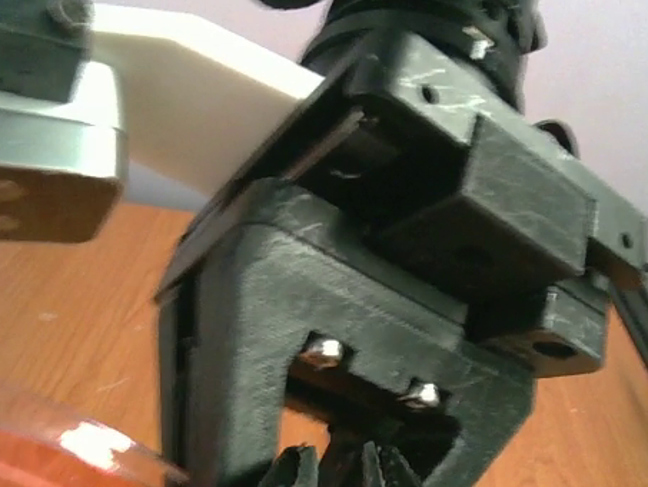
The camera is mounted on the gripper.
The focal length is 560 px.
What is the range offset of the spot at pixel (158, 152) behind the spot at pixel (246, 334)? Report lengths in centimeters. A rough figure will do.
Answer: I'd say 3 cm.
Need depth of the spot at pixel (421, 360) from the camera. Report lengths in centimeters. A rough figure will do.
Answer: Somewhere near 9 cm.
The spot at pixel (416, 22) and the spot at pixel (198, 42): which of them is farther from the lens?
Answer: the spot at pixel (416, 22)
Taking depth into account, what's the distance between the spot at pixel (158, 152) and the spot at pixel (421, 360)? Report lengths in centimeters. A rough figure will do.
Answer: It's about 6 cm.
